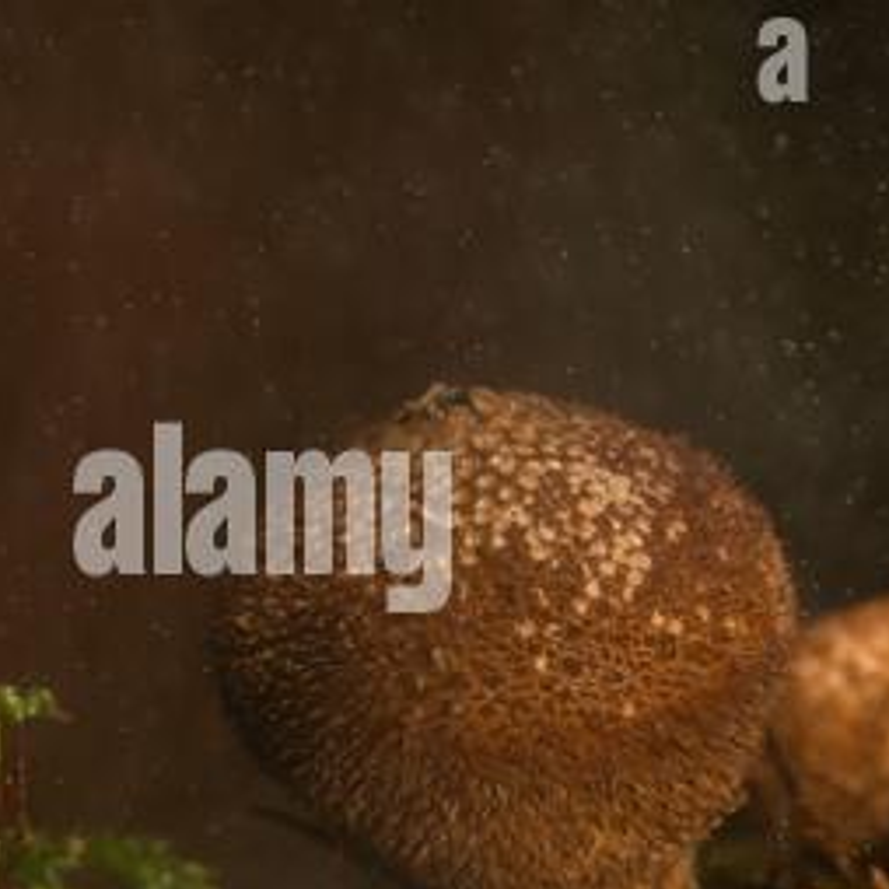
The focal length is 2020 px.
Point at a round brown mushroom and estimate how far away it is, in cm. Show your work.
Pixel: (533, 673)
Edge pixels: (386, 862), (701, 456)
Size in pixels = sqrt((701 - 386)**2 + (862 - 456)**2) = 514 px
Physical size ~ 3.3 cm
Distance = focal length * physical size / size in pixels = 2020 * 3.3 / 514 = 13.0 cm
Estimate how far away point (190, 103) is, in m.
0.196
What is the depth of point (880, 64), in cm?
18.5
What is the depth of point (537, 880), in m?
0.138
